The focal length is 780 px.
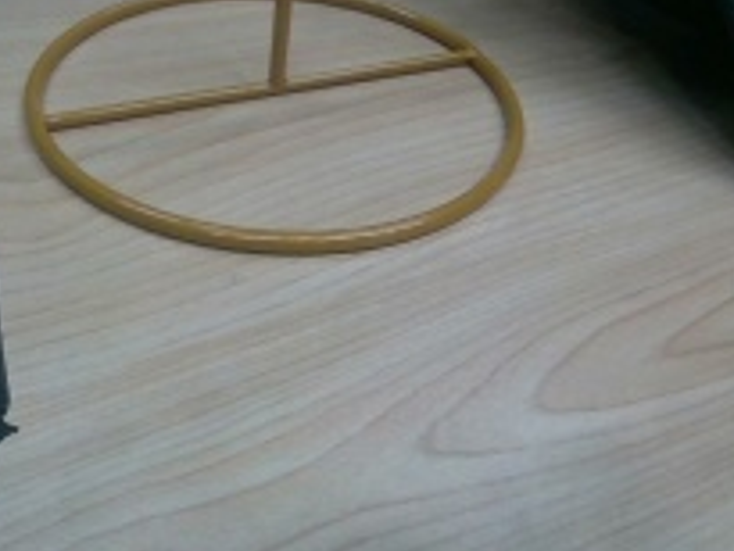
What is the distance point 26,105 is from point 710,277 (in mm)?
202

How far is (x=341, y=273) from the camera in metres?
0.196

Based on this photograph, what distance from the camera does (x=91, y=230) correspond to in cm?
19.6

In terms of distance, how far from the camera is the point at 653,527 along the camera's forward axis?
0.511 ft

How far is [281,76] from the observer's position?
0.250m

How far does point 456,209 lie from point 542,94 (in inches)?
3.36

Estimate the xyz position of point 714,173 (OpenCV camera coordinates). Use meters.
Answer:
(0.109, -0.033, 0.253)

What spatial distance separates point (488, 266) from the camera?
0.206 meters

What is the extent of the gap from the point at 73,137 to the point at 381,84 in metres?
0.106

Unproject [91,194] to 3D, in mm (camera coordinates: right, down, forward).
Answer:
(-74, -21, 202)

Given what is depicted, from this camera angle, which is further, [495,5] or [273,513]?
[495,5]

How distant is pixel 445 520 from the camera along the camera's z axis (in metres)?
0.150

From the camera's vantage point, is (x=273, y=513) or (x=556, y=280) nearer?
(x=273, y=513)

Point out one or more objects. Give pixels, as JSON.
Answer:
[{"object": "wire stand", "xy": [277, 112]}]

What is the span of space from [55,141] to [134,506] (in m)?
0.124

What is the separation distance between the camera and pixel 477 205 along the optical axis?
0.223m

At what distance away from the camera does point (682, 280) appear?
0.212 metres

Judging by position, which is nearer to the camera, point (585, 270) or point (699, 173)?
point (585, 270)
